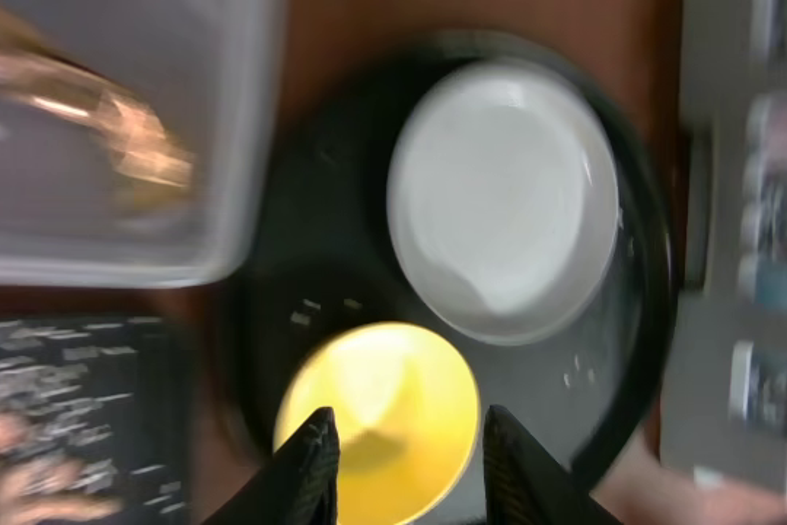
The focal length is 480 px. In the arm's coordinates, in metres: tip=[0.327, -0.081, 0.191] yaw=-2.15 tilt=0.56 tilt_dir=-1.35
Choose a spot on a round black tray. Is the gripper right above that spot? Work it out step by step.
Round black tray: pixel (318, 283)
Going straight down, the gripper lands at: (274, 298)
Offset right in the picture ≈ 0.027 m
Offset up in the picture ≈ 0.008 m
Picture right, in the arm's axes = (cos(yaw), sin(yaw)) = (cos(-2.15), sin(-2.15)) = (-0.547, -0.837)
Picture up, in the arm's axes = (-sin(yaw), cos(yaw)) = (0.837, -0.547)
Move = offset right × picture right + offset up × picture up = 0.027 × (-0.547, -0.837) + 0.008 × (0.837, -0.547) = (-0.008, -0.027) m
Goal = tip + move = (0.327, -0.081) + (-0.008, -0.027) = (0.319, -0.108) m
Length of the move = √((-0.008)² + (-0.027)²) = 0.028 m
Lined up (within 0.02 m)? 0.028 ≥ 0.02, so no
